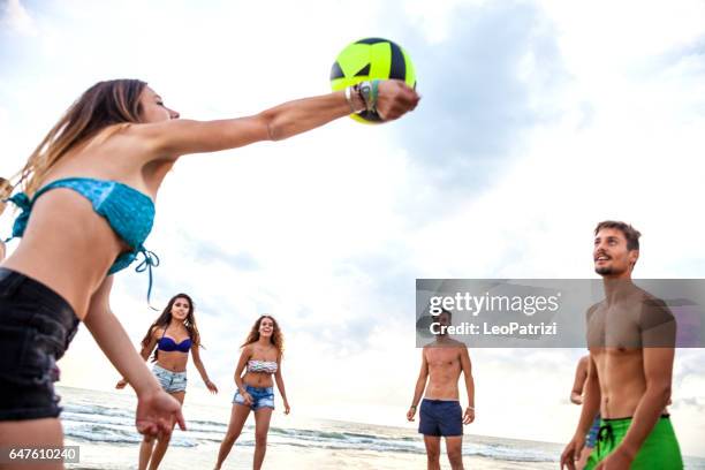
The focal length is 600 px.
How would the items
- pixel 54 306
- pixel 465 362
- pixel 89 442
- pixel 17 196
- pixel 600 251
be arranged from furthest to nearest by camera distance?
1. pixel 89 442
2. pixel 465 362
3. pixel 600 251
4. pixel 17 196
5. pixel 54 306

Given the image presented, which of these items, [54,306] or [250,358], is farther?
[250,358]

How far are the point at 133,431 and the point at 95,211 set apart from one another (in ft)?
62.9

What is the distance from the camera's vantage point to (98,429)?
60.0ft

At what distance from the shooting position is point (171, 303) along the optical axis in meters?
10.5

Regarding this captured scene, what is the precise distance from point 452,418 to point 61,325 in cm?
880

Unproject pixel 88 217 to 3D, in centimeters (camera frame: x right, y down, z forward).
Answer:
(-77, -5, 176)

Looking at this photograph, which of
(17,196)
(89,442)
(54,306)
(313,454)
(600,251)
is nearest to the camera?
(54,306)

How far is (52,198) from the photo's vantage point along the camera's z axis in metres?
1.77

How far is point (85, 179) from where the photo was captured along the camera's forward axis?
183cm

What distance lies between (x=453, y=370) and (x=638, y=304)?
607 cm

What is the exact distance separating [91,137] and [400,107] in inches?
41.5

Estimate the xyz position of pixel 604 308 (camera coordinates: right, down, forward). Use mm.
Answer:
(2019, 587, 4852)

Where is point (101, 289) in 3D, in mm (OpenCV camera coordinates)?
(-884, 193, 2133)

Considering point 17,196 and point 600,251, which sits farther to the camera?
point 600,251

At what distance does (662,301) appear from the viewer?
4254 mm

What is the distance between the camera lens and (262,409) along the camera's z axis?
10211mm

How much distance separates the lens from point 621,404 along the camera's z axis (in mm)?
4324

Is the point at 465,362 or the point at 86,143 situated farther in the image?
the point at 465,362

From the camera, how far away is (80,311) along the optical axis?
1.78 m

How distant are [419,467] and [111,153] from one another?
17541 mm

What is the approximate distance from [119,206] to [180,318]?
893 cm

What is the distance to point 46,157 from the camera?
2.00 meters
